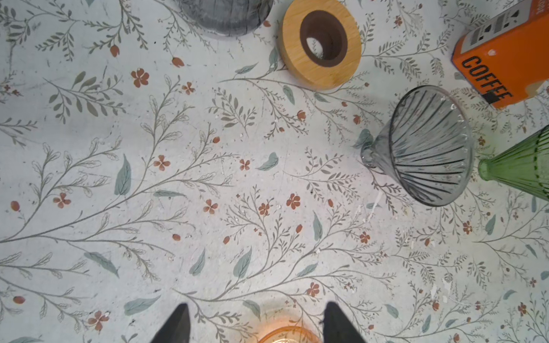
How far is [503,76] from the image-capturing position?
0.384 m

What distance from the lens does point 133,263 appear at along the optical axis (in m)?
0.229

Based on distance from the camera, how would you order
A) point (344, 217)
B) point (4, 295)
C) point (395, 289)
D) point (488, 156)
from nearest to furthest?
1. point (4, 295)
2. point (344, 217)
3. point (395, 289)
4. point (488, 156)

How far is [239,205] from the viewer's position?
10.62 inches

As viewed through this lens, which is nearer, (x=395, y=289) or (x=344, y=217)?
(x=344, y=217)

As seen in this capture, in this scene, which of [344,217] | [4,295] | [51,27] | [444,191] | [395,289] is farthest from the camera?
[395,289]

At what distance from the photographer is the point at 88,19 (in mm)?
226

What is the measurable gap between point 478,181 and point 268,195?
33.7 cm

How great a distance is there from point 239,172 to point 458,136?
0.234 metres

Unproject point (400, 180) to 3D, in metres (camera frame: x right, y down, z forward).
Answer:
(0.114, 0.008, 0.246)

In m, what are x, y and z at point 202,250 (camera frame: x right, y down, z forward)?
(-0.073, 0.074, 0.253)

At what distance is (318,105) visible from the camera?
0.313 meters

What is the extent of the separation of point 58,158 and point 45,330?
13.5 centimetres

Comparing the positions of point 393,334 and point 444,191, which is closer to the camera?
point 444,191

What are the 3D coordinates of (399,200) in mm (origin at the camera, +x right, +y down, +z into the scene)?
(161, 36, 351)

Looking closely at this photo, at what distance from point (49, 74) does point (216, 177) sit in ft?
0.557

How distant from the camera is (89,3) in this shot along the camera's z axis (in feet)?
0.744

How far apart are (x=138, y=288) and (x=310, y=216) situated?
0.189m

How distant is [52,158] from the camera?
0.209 m

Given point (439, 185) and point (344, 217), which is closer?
point (439, 185)

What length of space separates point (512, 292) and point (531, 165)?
207 millimetres

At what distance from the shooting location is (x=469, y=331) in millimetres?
383

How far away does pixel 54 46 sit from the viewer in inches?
8.45
